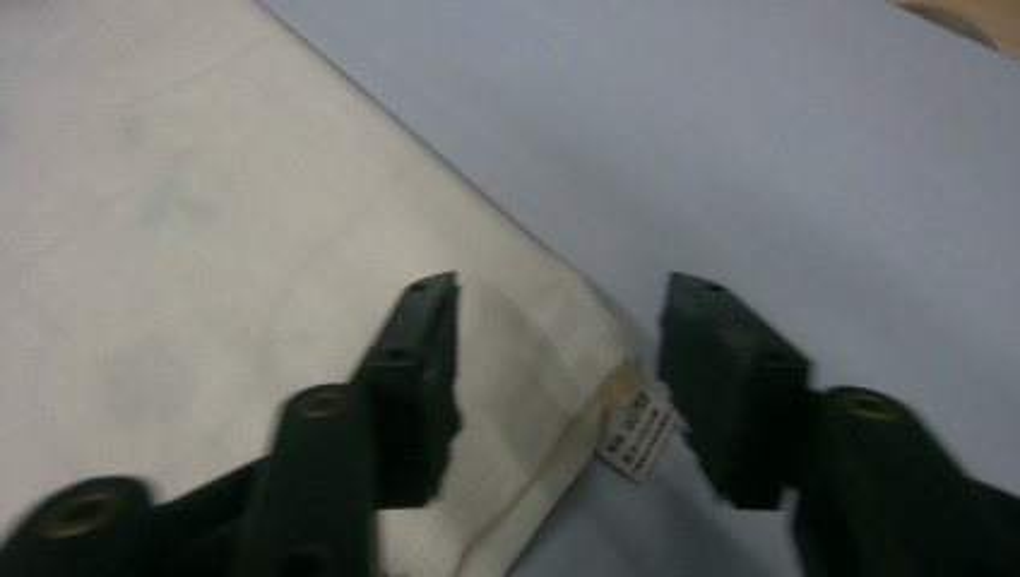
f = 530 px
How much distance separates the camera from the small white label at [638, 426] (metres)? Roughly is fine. Looks like 0.12 metres.
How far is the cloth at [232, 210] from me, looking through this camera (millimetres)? About 148 millimetres.
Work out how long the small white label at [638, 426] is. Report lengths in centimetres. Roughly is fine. 2 centimetres.
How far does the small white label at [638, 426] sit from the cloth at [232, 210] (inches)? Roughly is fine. Estimated: 5 inches.
